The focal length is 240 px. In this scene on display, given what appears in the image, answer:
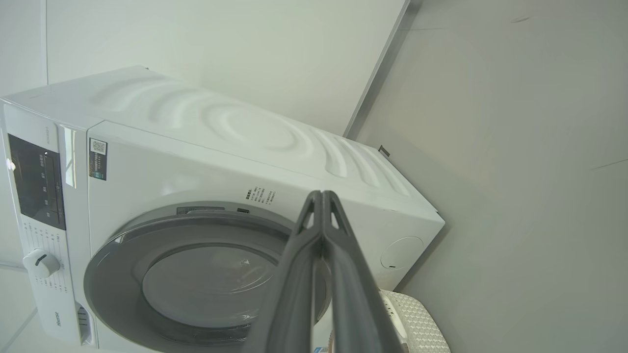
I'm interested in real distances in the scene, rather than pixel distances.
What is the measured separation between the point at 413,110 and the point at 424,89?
0.079 metres

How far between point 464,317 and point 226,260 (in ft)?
1.698

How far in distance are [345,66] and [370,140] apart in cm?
33.3

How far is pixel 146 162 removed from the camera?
0.383m

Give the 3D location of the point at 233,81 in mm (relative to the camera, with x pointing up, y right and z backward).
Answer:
(454, -328, -938)

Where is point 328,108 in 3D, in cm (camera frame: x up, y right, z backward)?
(38.8, 5.6, -105.7)

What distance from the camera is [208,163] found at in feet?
1.328

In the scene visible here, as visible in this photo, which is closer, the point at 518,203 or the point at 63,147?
the point at 63,147

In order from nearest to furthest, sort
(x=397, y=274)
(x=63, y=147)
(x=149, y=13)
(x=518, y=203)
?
1. (x=63, y=147)
2. (x=518, y=203)
3. (x=397, y=274)
4. (x=149, y=13)

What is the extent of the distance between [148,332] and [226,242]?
33.6cm

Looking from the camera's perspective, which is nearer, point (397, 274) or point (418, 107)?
point (397, 274)

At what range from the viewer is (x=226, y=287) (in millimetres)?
564

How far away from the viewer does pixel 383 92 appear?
113.2 cm

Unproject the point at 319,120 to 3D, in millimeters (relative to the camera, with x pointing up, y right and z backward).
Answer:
(339, 15, -1075)

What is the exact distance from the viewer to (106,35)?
784mm

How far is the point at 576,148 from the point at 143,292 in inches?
35.52

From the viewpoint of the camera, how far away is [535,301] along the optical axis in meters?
0.388

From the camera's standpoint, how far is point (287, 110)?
40.51 inches

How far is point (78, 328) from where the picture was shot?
53.9 cm

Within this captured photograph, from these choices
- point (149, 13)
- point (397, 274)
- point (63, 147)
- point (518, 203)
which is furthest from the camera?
point (149, 13)

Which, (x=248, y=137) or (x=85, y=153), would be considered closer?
(x=85, y=153)

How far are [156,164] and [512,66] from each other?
0.798 meters

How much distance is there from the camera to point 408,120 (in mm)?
882
